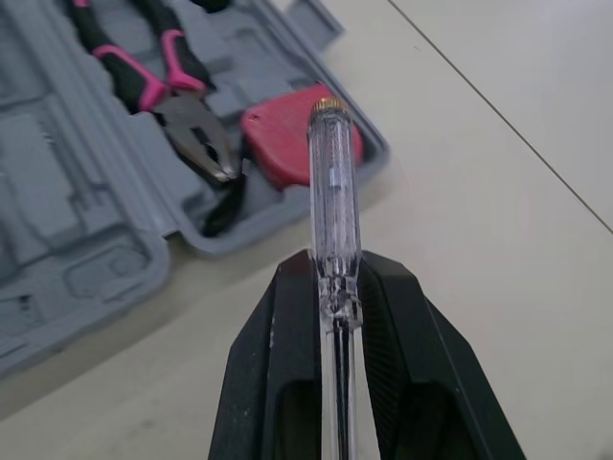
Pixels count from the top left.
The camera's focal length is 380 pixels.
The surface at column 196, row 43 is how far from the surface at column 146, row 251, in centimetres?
12.5 centimetres
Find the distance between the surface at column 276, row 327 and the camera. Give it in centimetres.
6.6 centimetres
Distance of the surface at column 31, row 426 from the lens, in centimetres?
13.2 centimetres
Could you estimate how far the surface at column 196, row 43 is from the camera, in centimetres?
20.7 centimetres
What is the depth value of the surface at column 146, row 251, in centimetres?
15.2 centimetres
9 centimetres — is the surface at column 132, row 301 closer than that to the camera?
no
